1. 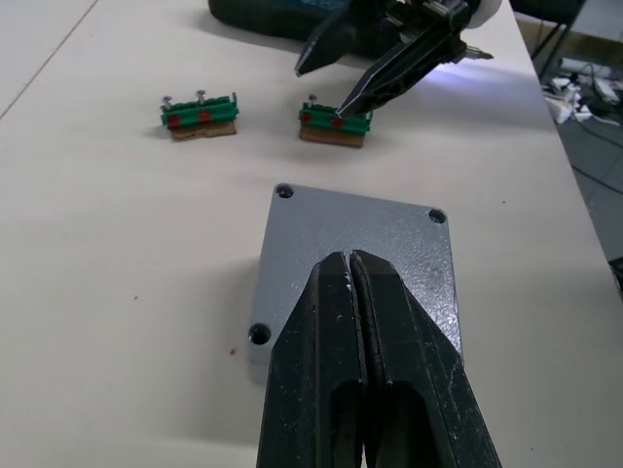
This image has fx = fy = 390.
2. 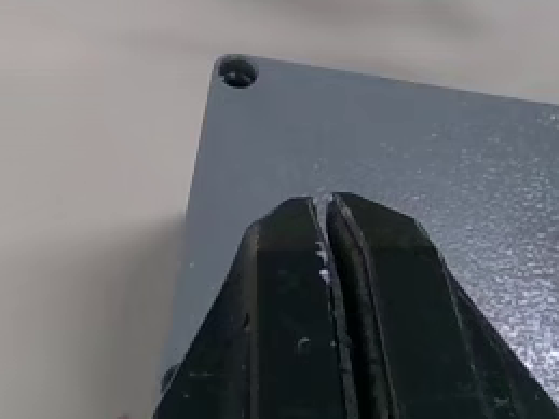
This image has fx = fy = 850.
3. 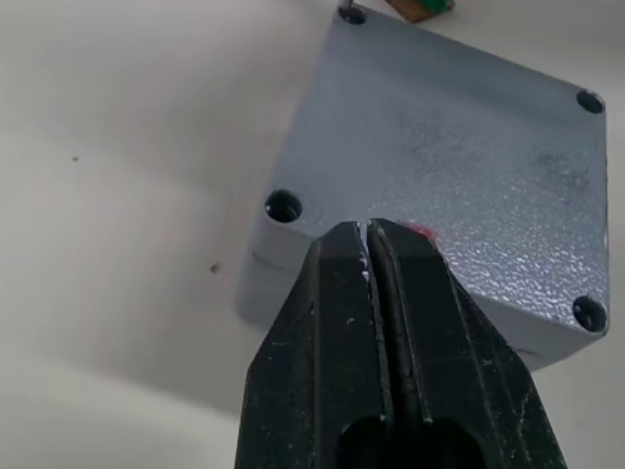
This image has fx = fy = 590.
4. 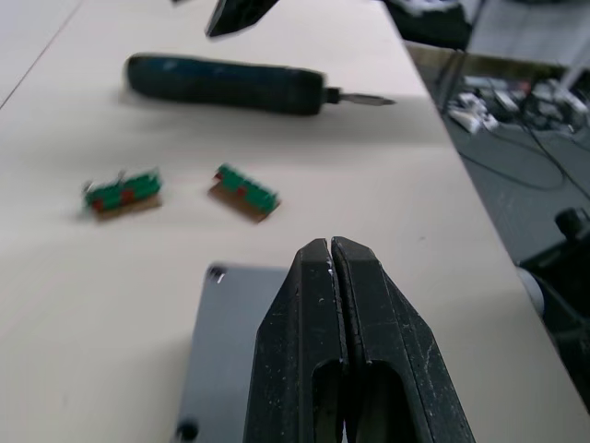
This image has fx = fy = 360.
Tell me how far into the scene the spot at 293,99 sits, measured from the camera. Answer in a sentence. The depth of the spot at 293,99 is 12.6 inches.
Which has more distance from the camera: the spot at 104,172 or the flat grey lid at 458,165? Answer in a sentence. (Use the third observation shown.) For the flat grey lid at 458,165 versus the spot at 104,172, the deeper object is the spot at 104,172.
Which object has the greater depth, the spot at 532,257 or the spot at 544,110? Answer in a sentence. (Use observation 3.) Comparing the spot at 532,257 with the spot at 544,110, the object at greater depth is the spot at 544,110.
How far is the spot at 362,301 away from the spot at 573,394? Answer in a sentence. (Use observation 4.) The spot at 573,394 lies at a distance from the spot at 362,301 of about 8.4 inches.
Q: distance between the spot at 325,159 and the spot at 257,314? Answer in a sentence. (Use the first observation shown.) Measured point to point, the spot at 325,159 and the spot at 257,314 are 5.9 inches apart.
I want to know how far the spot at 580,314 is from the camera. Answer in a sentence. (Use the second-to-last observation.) The distance from the camera to the spot at 580,314 comes out to 5.0 inches.
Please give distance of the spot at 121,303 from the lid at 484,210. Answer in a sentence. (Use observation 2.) The distance from the spot at 121,303 to the lid at 484,210 is 3.4 inches.
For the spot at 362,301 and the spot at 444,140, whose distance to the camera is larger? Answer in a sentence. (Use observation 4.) Of the spot at 362,301 and the spot at 444,140, the camera is farther from the spot at 444,140.
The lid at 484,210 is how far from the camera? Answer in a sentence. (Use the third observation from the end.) Seen from the camera, the lid at 484,210 lies at a depth of 5.7 inches.
